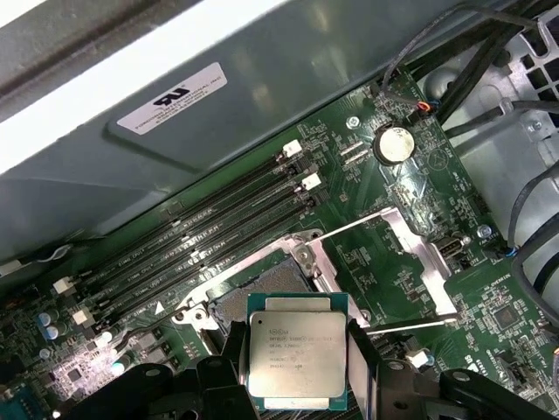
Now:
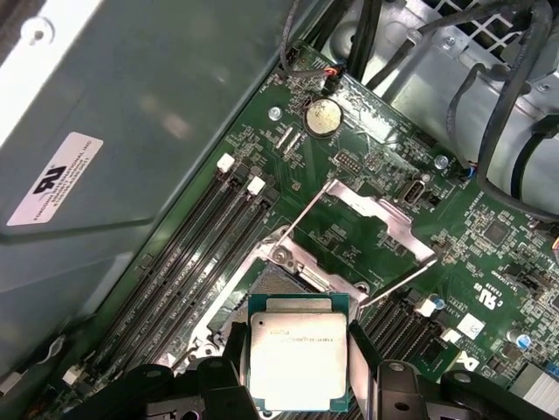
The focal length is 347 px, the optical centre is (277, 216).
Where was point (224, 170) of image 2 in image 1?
[288, 155]
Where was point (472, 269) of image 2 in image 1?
[470, 341]
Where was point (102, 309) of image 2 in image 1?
[114, 235]
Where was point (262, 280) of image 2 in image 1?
[276, 270]
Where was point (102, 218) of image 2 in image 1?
[173, 152]
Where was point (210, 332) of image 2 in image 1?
[206, 299]
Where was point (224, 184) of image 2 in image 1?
[278, 167]
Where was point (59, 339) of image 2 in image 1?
[67, 246]
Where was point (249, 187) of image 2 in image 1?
[304, 180]
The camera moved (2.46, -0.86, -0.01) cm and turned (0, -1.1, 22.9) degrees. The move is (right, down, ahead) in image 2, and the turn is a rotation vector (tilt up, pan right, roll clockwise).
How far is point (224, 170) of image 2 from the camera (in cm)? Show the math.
Same point in image 1: (288, 155)
Lens distortion: small
Without the rotation = (288, 155) rotated by (0, 1.1, -22.9) degrees = (270, 154)
Shift in x = 270 - 224 = 46 px
Pixels from centre = 270 - 277 = -7 px
Depth = (focal length * move right - pixels from centre * move ahead) / shift = (347 * 2.46 - (-7) * (-0.01)) / 46 = (853.62 - 0.07) / 46 = 853.55 / 46 = 18.6 cm
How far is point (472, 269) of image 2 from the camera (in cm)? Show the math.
Same point in image 1: (470, 341)
Lens distortion: small
Without the rotation = (470, 341) rotated by (0, 1.1, -22.9) degrees = (513, 255)
Shift in x = 513 - 472 = 41 px
Pixels from centre = 513 - 277 = 236 px
Depth = (focal length * move right - pixels from centre * move ahead) / shift = (347 * 2.46 - 236 * (-0.01)) / 41 = (853.62 - (-2.36)) / 41 = 855.98 / 41 = 20.9 cm
